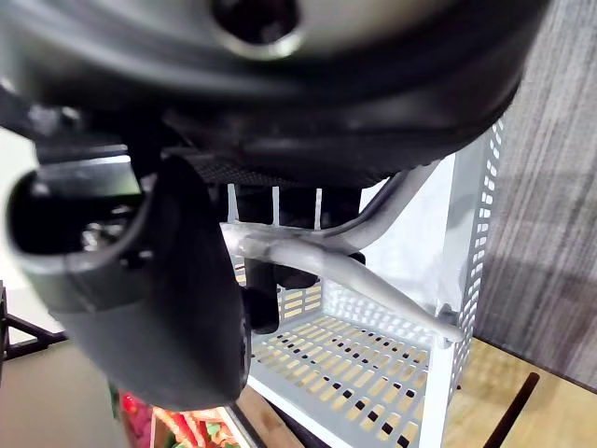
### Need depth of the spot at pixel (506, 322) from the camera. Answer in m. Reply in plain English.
The spot at pixel (506, 322) is at a depth of 0.565 m.

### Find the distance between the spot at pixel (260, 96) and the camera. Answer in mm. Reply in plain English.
In this image, the depth of the spot at pixel (260, 96) is roughly 43 mm.

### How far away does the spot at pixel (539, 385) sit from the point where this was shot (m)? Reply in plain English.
Relative to the camera, the spot at pixel (539, 385) sits at a depth of 0.433 m.

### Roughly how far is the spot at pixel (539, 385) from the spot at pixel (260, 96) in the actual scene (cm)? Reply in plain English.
The actual distance between the spot at pixel (539, 385) and the spot at pixel (260, 96) is close to 60.3 cm.

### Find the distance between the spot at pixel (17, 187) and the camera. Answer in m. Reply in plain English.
The spot at pixel (17, 187) has a depth from the camera of 0.045 m.

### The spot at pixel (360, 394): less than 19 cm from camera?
No

